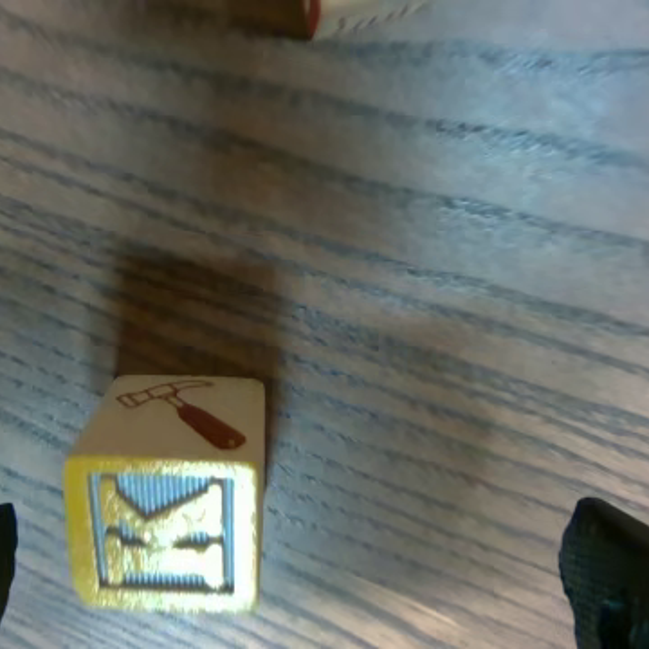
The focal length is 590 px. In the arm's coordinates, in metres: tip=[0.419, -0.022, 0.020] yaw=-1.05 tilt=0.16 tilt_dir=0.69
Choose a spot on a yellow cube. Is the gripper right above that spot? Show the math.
Yellow cube: pixel (164, 462)
Where the gripper would land: (259, 532)
Gap right in the image ≈ -0.015 m
Gap up in the image ≈ 0.014 m
Image right, in the arm's axes = (cos(yaw), sin(yaw)) = (cos(-1.05), sin(-1.05)) = (0.498, -0.867)
Image up, in the arm's axes = (-sin(yaw), cos(yaw)) = (0.867, 0.498)
Move = gap right × image right + gap up × image up = -0.015 × (0.498, -0.867) + 0.014 × (0.867, 0.498) = (0.005, 0.020) m
Target = tip + move = (0.419, -0.022) + (0.005, 0.020) = (0.424, -0.002) m
Distance to move = √(0.005² + 0.020²) = 0.021 m
Lined up (within 0.02 m)? 0.021 ≥ 0.02, so no
